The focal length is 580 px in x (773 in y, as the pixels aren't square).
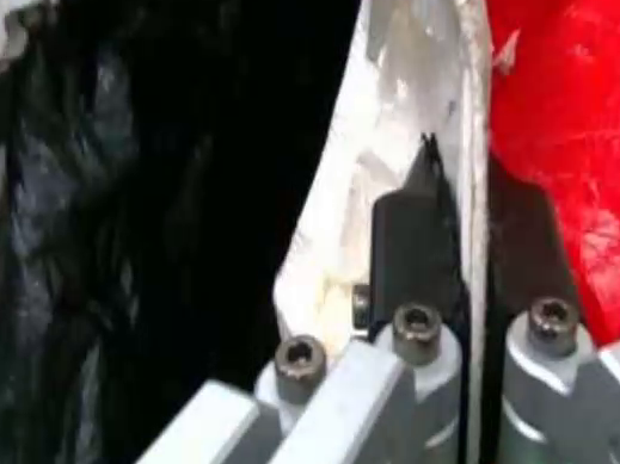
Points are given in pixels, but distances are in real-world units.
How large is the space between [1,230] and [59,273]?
16 mm

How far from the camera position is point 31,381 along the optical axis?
0.509ft

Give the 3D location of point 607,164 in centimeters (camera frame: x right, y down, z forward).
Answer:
(8.0, -1.4, 14.6)

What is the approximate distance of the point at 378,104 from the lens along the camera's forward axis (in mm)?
148

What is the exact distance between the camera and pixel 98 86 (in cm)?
17.1

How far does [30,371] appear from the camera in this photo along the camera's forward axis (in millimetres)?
155

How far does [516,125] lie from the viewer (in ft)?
0.515

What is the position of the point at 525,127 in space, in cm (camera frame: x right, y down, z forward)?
(6.1, -2.2, 15.6)

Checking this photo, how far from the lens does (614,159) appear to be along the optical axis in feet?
0.479

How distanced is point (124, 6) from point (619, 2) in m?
0.140

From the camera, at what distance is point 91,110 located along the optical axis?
169mm

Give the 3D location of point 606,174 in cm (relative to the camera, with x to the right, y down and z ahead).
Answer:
(8.0, -1.1, 14.6)

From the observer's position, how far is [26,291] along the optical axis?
0.513 feet

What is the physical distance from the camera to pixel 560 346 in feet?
0.284
